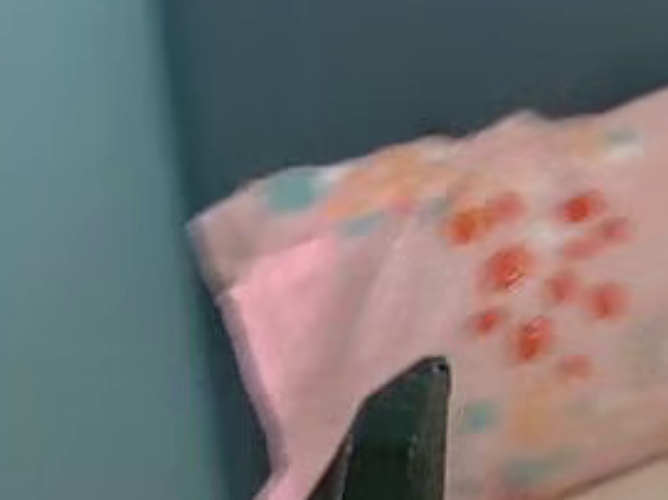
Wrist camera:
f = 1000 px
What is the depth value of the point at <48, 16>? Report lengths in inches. ~35.2 in
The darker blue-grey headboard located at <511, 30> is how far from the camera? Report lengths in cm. ~94.1 cm
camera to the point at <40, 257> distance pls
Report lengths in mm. ~941 mm
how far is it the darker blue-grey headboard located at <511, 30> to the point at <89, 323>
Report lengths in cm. ~48.4 cm
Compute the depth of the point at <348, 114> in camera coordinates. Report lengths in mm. ~911 mm
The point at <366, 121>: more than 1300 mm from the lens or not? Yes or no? no
